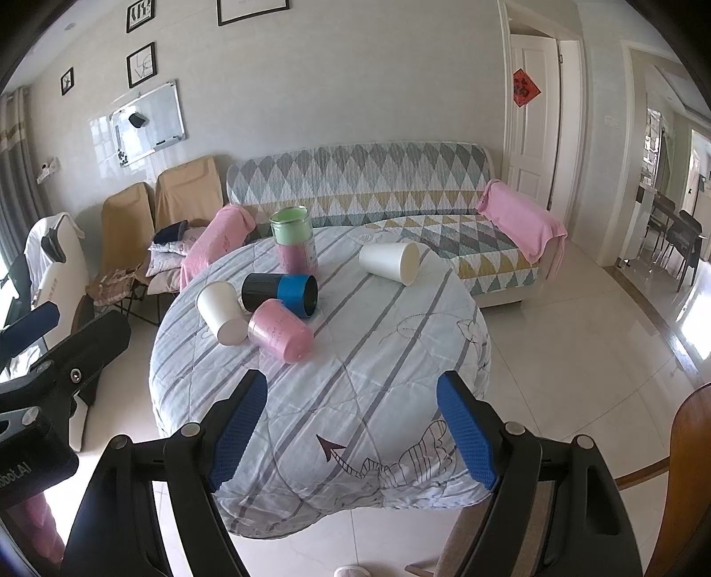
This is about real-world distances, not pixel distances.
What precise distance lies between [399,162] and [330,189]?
41.6 centimetres

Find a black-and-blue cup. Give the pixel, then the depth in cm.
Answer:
(281,293), 38.4 cm

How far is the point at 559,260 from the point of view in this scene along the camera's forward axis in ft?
3.590

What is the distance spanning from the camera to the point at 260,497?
0.807 ft

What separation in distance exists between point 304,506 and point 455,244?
121.0cm

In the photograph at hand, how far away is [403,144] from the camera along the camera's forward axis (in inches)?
54.30

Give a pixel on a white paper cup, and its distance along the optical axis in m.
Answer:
[222, 317], 0.353 m

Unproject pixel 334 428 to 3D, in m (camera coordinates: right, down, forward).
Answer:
(-0.017, 0.133, 0.271)

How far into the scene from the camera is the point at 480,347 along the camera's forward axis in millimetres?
372

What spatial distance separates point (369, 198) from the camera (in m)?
1.415

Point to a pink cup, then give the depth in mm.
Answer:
(279,330), 322 mm

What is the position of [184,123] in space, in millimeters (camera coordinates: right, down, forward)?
(-1013, -1099, 1162)

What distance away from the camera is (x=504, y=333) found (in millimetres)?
1212

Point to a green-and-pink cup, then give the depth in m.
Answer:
(294, 242), 0.418 m

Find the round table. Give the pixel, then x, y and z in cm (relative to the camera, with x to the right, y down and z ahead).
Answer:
(355,389), at (0.6, 9.9, 30.7)

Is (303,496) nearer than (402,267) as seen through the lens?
Yes

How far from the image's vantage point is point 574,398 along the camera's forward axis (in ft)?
2.885

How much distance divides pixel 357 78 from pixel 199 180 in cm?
110.2

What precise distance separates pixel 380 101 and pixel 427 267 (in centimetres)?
136.7

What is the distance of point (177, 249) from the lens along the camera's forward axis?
1245mm

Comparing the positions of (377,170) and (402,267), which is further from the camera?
(377,170)

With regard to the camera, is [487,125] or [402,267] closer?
[402,267]
